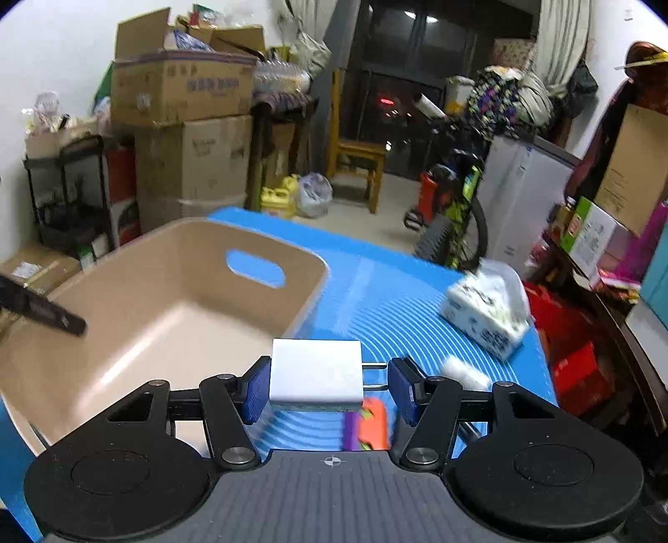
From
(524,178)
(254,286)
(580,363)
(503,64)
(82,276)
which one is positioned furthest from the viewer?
(503,64)

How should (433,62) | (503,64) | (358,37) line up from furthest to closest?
(433,62) > (358,37) > (503,64)

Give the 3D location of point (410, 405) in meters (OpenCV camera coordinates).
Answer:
(0.026, 0.037, 0.098)

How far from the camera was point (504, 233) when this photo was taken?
129.1cm

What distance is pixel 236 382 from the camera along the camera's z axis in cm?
9.9

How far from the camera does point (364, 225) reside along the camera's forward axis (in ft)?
6.19

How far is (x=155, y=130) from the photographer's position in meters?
0.78

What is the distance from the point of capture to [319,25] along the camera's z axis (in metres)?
1.33

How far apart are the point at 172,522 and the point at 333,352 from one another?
110mm

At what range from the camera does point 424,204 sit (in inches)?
82.07

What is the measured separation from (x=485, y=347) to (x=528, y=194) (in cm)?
111.2

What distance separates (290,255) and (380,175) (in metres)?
1.77

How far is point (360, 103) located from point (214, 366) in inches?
119.69

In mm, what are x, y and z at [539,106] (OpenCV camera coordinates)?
(1182, -1075, 1248)

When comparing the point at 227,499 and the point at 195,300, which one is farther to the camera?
the point at 195,300

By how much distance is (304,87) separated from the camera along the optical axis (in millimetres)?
1406

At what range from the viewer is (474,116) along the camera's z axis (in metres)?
1.59

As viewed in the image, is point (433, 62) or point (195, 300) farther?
point (433, 62)

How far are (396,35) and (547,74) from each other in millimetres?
1654

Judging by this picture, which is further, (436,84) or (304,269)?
(436,84)

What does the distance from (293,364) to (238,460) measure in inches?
3.20

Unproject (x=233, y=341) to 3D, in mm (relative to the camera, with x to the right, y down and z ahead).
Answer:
(-119, 56, 359)

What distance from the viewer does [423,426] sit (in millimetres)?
69
